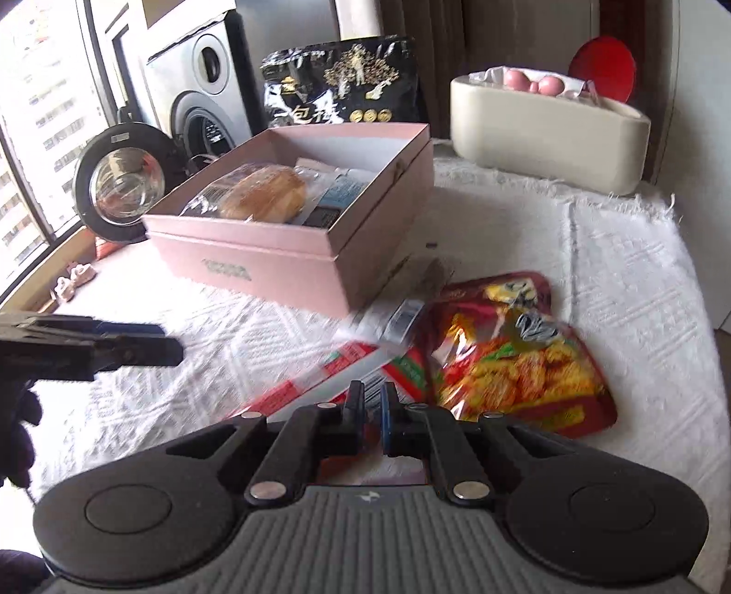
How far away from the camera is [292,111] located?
0.432 m

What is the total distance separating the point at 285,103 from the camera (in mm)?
432

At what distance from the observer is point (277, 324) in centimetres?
23.0

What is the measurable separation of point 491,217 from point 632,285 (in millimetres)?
140

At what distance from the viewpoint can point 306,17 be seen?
0.487 meters

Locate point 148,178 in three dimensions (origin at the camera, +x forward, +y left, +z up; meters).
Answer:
(1.082, 0.838, 0.462)

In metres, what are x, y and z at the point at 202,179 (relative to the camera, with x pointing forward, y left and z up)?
(0.303, 0.162, 0.118)

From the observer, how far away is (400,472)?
0.148 metres

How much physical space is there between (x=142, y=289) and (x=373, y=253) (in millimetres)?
231

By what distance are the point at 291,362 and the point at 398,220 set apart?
5.31 inches

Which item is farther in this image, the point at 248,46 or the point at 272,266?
the point at 248,46

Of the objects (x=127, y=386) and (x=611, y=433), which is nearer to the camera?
(x=611, y=433)

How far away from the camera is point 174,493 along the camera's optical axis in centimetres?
4.7

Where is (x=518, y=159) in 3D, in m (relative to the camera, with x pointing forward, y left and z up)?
(0.337, -0.170, 0.155)

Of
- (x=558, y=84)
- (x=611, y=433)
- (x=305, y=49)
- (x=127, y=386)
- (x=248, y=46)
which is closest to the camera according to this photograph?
(x=611, y=433)

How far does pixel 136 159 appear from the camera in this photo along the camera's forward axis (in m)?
1.015

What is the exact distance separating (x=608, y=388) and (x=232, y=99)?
952 millimetres

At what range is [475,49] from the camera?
0.605 meters

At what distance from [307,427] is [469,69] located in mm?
829

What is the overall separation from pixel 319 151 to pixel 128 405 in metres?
0.316

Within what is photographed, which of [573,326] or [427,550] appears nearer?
[427,550]

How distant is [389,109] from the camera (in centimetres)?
37.4

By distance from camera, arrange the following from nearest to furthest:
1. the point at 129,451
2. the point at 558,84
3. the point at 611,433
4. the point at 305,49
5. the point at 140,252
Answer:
the point at 611,433 → the point at 129,451 → the point at 558,84 → the point at 305,49 → the point at 140,252
